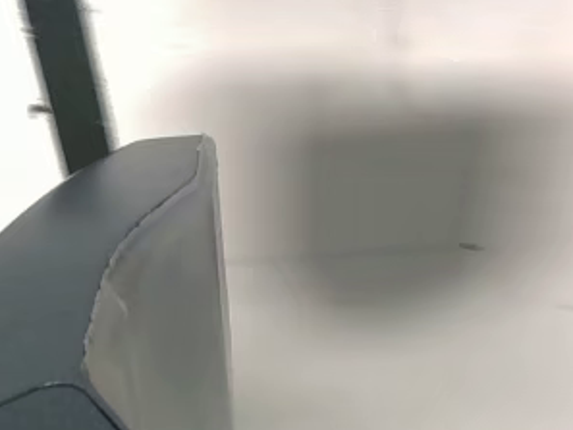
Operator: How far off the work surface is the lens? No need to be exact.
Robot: Around 0.23 m.
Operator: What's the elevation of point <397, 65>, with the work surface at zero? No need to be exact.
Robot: Around 0.00 m.
